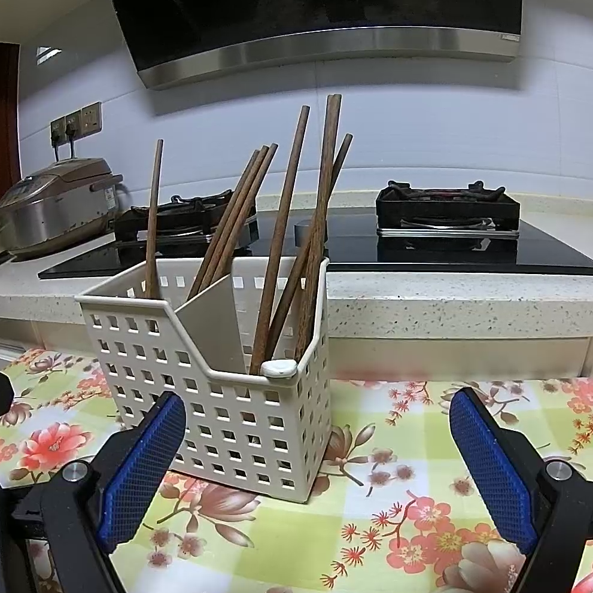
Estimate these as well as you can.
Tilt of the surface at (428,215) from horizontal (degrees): 89 deg
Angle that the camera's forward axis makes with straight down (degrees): 70 deg
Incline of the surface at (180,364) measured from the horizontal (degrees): 90 deg
